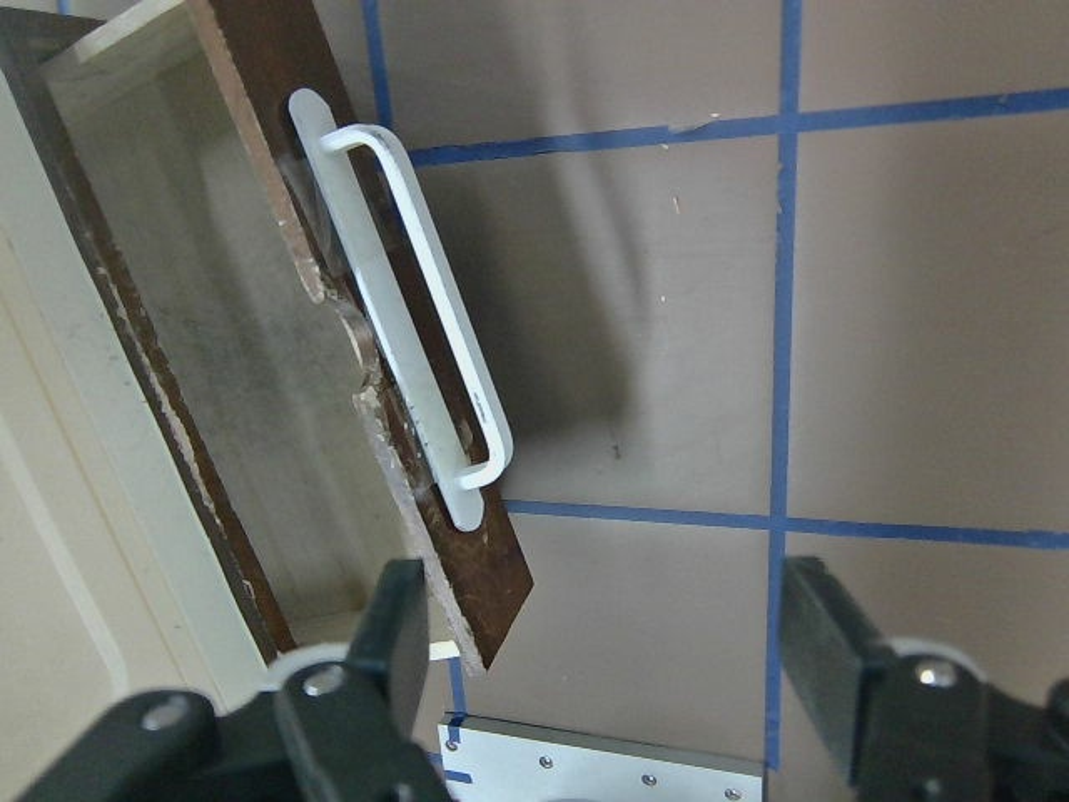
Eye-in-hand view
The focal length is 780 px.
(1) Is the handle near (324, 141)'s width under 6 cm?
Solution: yes
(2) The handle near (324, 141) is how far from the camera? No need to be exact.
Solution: I'd estimate 0.32 m.
